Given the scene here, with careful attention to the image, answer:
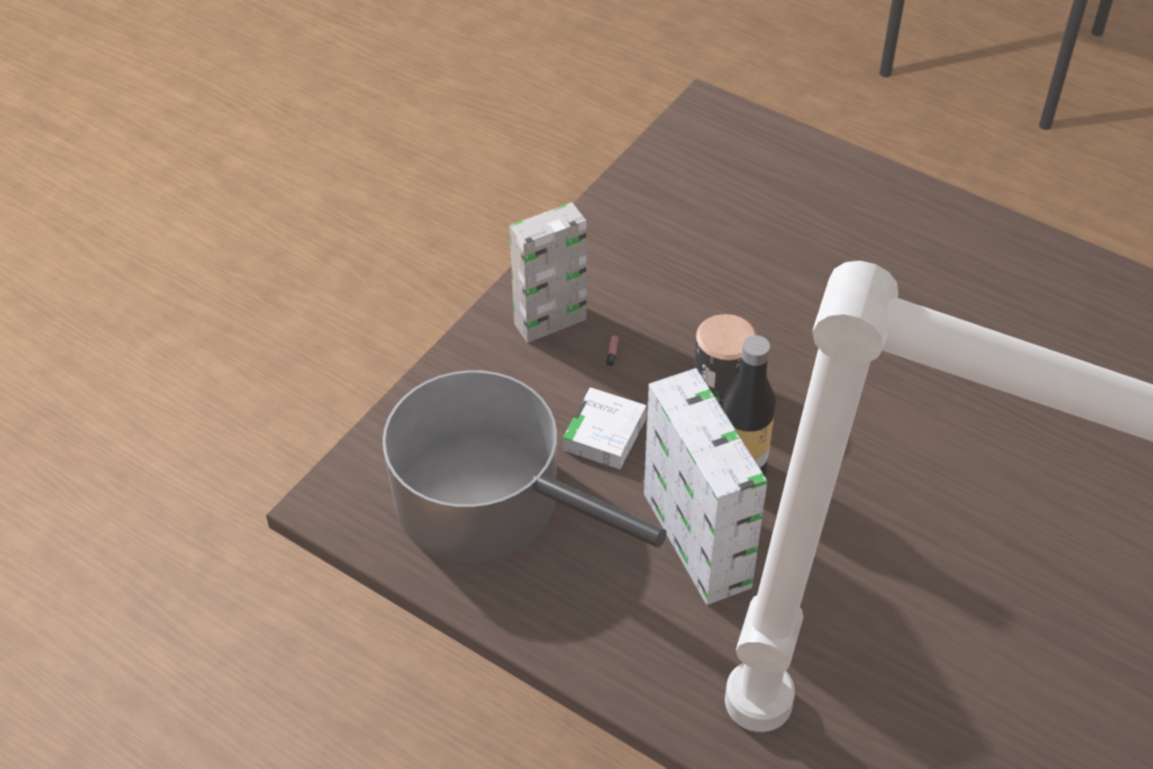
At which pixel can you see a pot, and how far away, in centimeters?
(483, 462), 196.6 centimeters

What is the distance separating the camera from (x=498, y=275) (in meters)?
3.291

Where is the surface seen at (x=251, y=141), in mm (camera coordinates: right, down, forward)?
(-717, -536, 3560)

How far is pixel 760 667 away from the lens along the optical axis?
1642mm

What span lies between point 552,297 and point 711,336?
225 mm

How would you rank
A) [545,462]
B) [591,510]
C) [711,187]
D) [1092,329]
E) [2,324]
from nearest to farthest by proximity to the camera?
[591,510]
[545,462]
[1092,329]
[711,187]
[2,324]

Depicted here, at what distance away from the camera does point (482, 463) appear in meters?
1.966

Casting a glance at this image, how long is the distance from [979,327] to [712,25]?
8.783ft

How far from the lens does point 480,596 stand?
1846mm

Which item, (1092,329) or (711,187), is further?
(711,187)

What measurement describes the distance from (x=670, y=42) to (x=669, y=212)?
5.334ft

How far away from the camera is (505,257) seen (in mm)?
3323

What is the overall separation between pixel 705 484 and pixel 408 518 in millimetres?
369

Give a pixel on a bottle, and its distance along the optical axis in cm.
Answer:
[752,400], 182.3 cm

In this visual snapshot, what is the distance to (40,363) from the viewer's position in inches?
123.69

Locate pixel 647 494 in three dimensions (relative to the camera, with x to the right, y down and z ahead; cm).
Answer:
(8.4, 13.2, 192.6)

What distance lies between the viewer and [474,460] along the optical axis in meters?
1.968

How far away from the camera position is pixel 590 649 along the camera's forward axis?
1.800m

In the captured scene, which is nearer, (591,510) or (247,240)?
(591,510)
